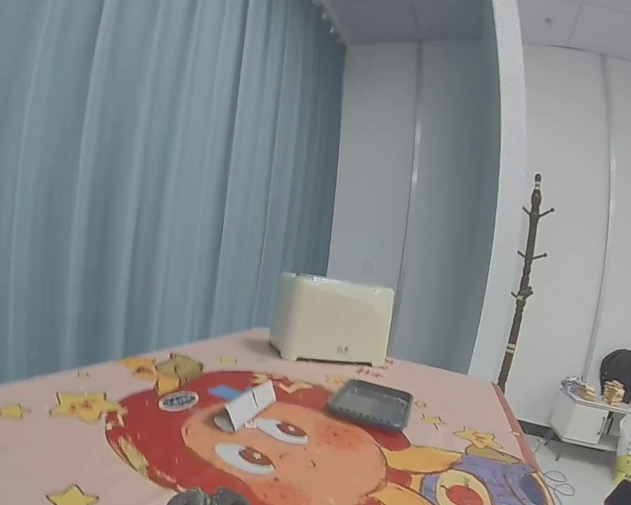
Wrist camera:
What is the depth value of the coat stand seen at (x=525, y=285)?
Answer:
2.47 metres
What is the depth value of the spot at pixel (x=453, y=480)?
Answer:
0.34 metres
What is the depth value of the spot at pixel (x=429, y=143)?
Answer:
2.91 metres
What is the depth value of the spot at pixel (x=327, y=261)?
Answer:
3.05 metres
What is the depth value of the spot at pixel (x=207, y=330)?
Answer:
1.57 metres
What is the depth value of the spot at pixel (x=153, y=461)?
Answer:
0.26 metres
